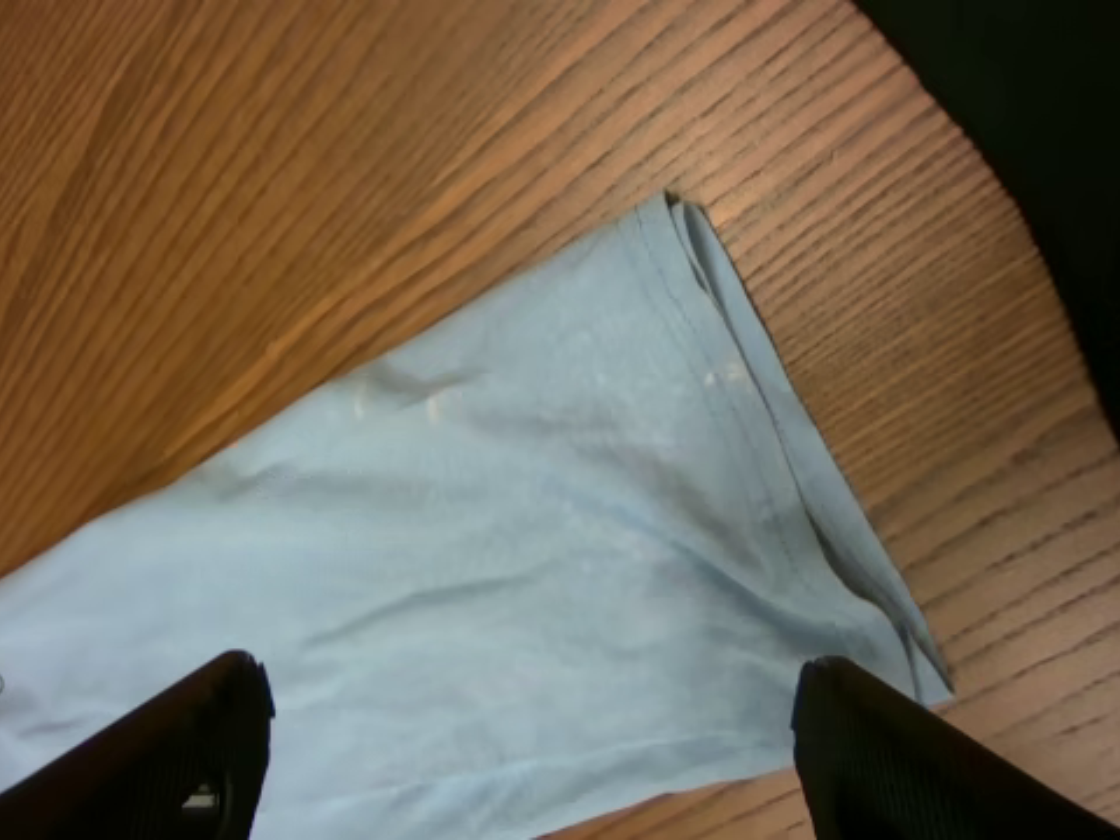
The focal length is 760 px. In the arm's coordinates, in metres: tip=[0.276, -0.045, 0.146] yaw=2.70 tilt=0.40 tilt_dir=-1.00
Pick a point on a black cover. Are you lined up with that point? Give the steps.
Black cover: at (1109, 94)
Where the gripper would land: (696, 431)
Error right in the picture ≈ 0.094 m
Error up in the picture ≈ 0.093 m
Picture right, in the arm's axes = (cos(yaw), sin(yaw)) = (cos(2.70), sin(2.70)) = (-0.904, 0.427)
Picture up, in the arm's axes = (-sin(yaw), cos(yaw)) = (-0.427, -0.904)
Move = error right · picture right + error up · picture up = 0.094 · (-0.904, 0.427) + 0.093 · (-0.427, -0.904) = (-0.125, -0.044) m
Target = tip + move = (0.276, -0.045) + (-0.125, -0.044) = (0.151, -0.089) m
Distance to move = √((-0.125)² + (-0.044)²) = 0.133 m
Lined up (within 0.02 m)? 0.133 ≥ 0.02, so no
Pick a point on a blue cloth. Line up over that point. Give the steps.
Blue cloth: at (533, 556)
Where the gripper would land: (696, 431)
Error right in the picture ≈ -0.053 m
Error up in the picture ≈ -0.049 m
Picture right, in the arm's axes = (cos(yaw), sin(yaw)) = (cos(2.70), sin(2.70)) = (-0.904, 0.427)
Picture up, in the arm's axes = (-sin(yaw), cos(yaw)) = (-0.427, -0.904)
Move = error right · picture right + error up · picture up = -0.053 · (-0.904, 0.427) + (-0.049) · (-0.427, -0.904) = (0.069, 0.022) m
Target = tip + move = (0.276, -0.045) + (0.069, 0.022) = (0.345, -0.023) m
Distance to move = √(0.069² + 0.022²) = 0.072 m
Lined up already (within 0.02 m)? 0.072 ≥ 0.02, so no
